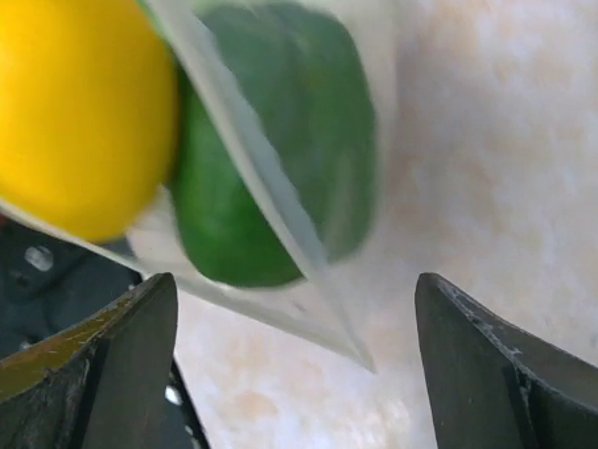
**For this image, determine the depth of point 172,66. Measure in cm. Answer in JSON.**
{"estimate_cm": 16}

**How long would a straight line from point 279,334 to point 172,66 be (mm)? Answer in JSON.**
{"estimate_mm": 160}

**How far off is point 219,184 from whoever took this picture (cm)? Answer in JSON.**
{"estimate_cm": 16}

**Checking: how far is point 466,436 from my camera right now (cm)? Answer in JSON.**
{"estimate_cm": 11}

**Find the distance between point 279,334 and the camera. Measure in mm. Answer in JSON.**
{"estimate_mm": 283}

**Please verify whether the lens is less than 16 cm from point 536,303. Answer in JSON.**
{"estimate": false}

